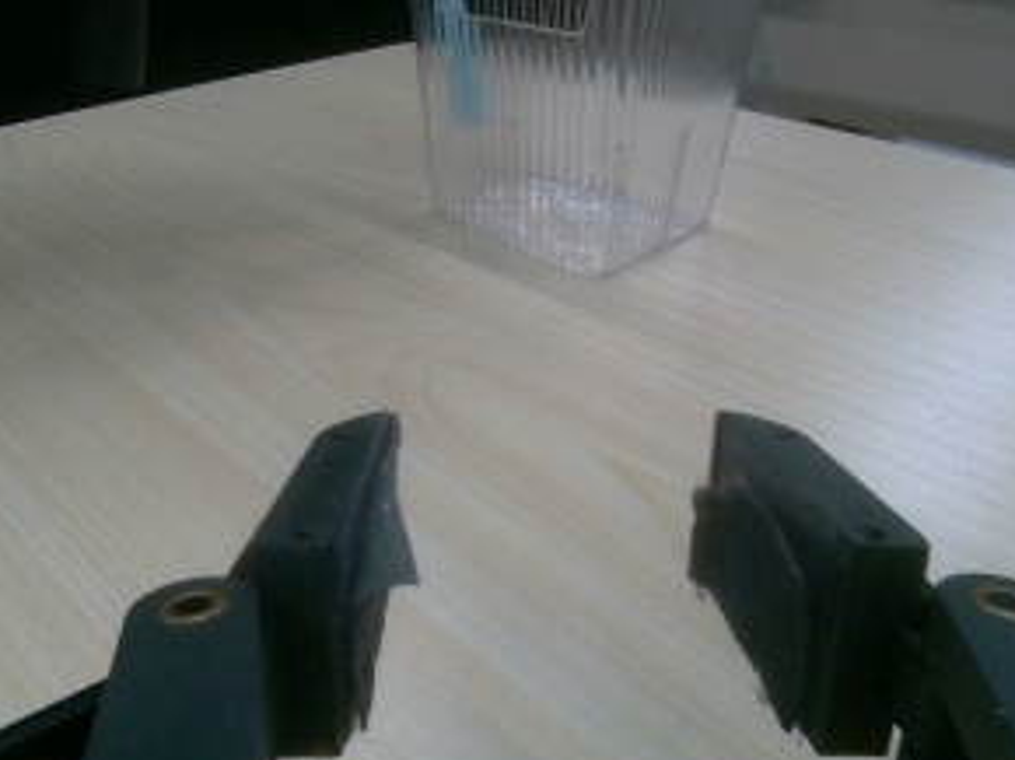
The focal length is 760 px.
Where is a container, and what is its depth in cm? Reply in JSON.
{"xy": [586, 124], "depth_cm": 26.0}
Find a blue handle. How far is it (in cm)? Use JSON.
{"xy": [456, 61], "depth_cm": 28.6}
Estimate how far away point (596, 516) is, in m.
0.19
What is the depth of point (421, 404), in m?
0.23
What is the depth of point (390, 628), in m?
0.16
